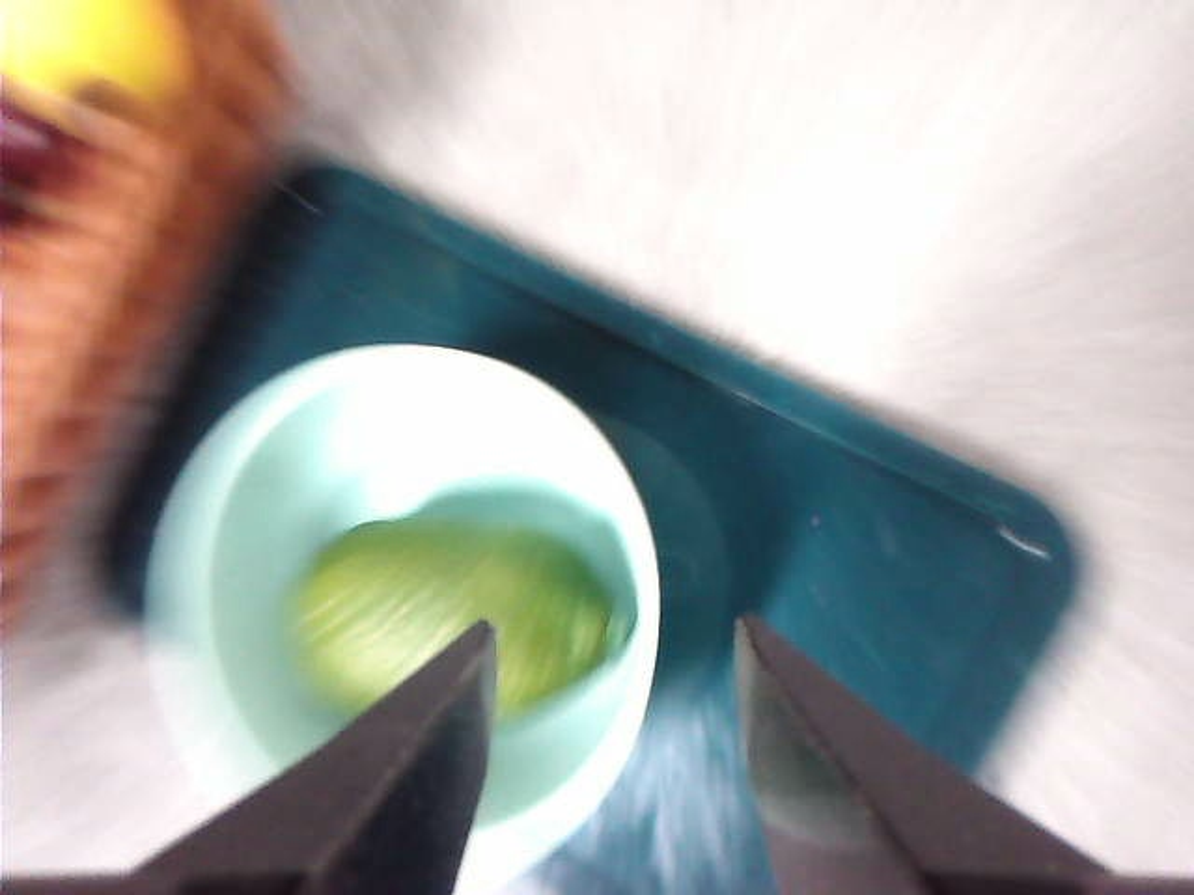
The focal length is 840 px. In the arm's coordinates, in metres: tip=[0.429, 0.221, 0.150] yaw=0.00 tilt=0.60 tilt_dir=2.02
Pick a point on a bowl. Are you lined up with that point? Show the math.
Bowl: pixel (359, 437)
Going straight down, the gripper lands at: (724, 618)
Offset right in the image ≈ -0.089 m
Offset up in the image ≈ 0.046 m
Image right, in the arm's axes = (cos(yaw), sin(yaw)) = (cos(0.00), sin(0.00)) = (1.000, 0.000)
Image up, in the arm's axes = (-sin(yaw), cos(yaw)) = (0.000, 1.000)
Move = offset right × image right + offset up × image up = -0.089 × (1.000, 0.000) + 0.046 × (0.000, 1.000) = (-0.089, 0.046) m
New position = tip + move = (0.429, 0.221) + (-0.089, 0.046) = (0.340, 0.267) m
Distance to move = √((-0.089)² + 0.046²) = 0.100 m
Lined up (within 0.02 m)? 0.100 ≥ 0.02, so no
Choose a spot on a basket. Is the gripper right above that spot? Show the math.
Basket: pixel (101, 280)
Going straight down, the gripper lands at: (724, 618)
Offset right in the image ≈ -0.163 m
Offset up in the image ≈ 0.089 m
Image right, in the arm's axes = (cos(yaw), sin(yaw)) = (cos(0.00), sin(0.00)) = (1.000, 0.000)
Image up, in the arm's axes = (-sin(yaw), cos(yaw)) = (0.000, 1.000)
Move = offset right × image right + offset up × image up = -0.163 × (1.000, 0.000) + 0.089 × (0.000, 1.000) = (-0.163, 0.089) m
New position = tip + move = (0.429, 0.221) + (-0.163, 0.089) = (0.266, 0.310) m
Distance to move = √((-0.163)² + 0.089²) = 0.186 m
Lined up (within 0.02 m)? 0.186 ≥ 0.02, so no
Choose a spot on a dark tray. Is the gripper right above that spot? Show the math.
Dark tray: pixel (918, 573)
Going straight down, the gripper lands at: (724, 618)
Offset right in the image ≈ 0.049 m
Offset up in the image ≈ 0.012 m
Image right, in the arm's axes = (cos(yaw), sin(yaw)) = (cos(0.00), sin(0.00)) = (1.000, 0.000)
Image up, in the arm's axes = (-sin(yaw), cos(yaw)) = (0.000, 1.000)
Move = offset right × image right + offset up × image up = 0.049 × (1.000, 0.000) + 0.012 × (0.000, 1.000) = (0.049, 0.012) m
New position = tip + move = (0.429, 0.221) + (0.049, 0.012) = (0.478, 0.233) m
Distance to move = √(0.049² + 0.012²) = 0.050 m
Lined up (within 0.02 m)? 0.050 ≥ 0.02, so no
